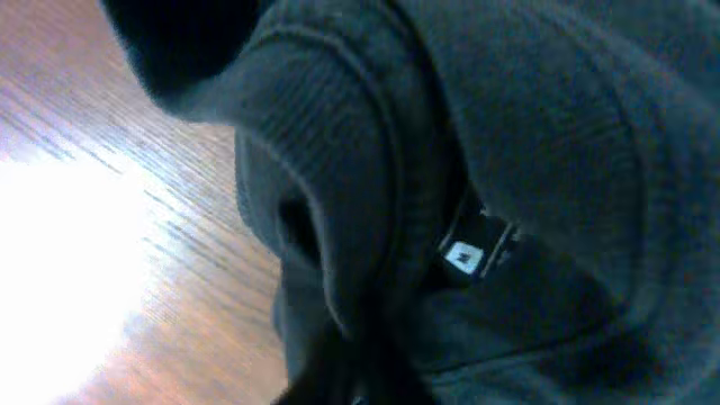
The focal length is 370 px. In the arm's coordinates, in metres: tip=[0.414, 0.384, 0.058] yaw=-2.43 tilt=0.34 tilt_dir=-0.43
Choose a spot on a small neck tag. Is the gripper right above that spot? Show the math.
Small neck tag: at (473, 253)
Where the gripper would land: (378, 265)
Offset right in the image ≈ 0.036 m
Offset up in the image ≈ 0.011 m
Image right, in the arm's axes = (cos(yaw), sin(yaw)) = (cos(-2.43), sin(-2.43)) = (-0.757, -0.653)
Image up, in the arm's axes = (-sin(yaw), cos(yaw)) = (0.653, -0.757)
Move = offset right * image right + offset up * image up = 0.036 * (-0.757, -0.653) + 0.011 * (0.653, -0.757) = (-0.020, -0.032) m
Target = tip + move = (0.414, 0.384) + (-0.020, -0.032) = (0.394, 0.352) m
Length of the move = sqrt((-0.020)^2 + (-0.032)^2) = 0.038 m
Lined up (within 0.02 m)? 0.038 >= 0.02, so no
